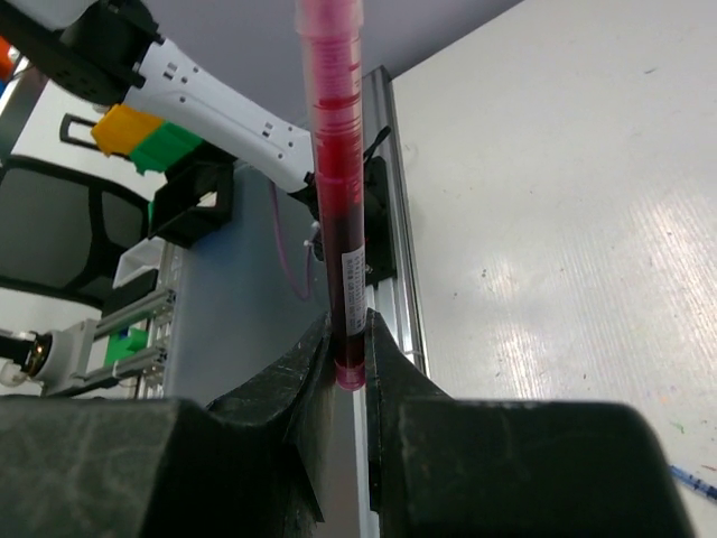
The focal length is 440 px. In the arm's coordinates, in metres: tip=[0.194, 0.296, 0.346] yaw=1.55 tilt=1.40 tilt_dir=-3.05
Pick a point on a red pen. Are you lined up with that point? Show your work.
Red pen: at (338, 191)
Where the gripper would land if lowered vertically: (571, 433)
Offset right in the picture ≈ 0.038 m, after correcting for the viewing angle (in raw pixels, the point is left of the landing spot)
Offset up in the picture ≈ 0.002 m
Picture right, in the arm's axes = (cos(yaw), sin(yaw)) = (cos(1.55), sin(1.55)) = (0.021, 1.000)
Picture up, in the arm's axes = (-sin(yaw), cos(yaw)) = (-1.000, 0.021)
Move = offset right * picture right + offset up * picture up = 0.038 * (0.021, 1.000) + 0.002 * (-1.000, 0.021) = (-0.001, 0.038) m
Target = tip + move = (0.194, 0.296) + (-0.001, 0.038) = (0.193, 0.334) m
Length of the move = sqrt((-0.001)^2 + 0.038^2) = 0.038 m
Lined up (within 0.02 m)? 0.038 >= 0.02, so no
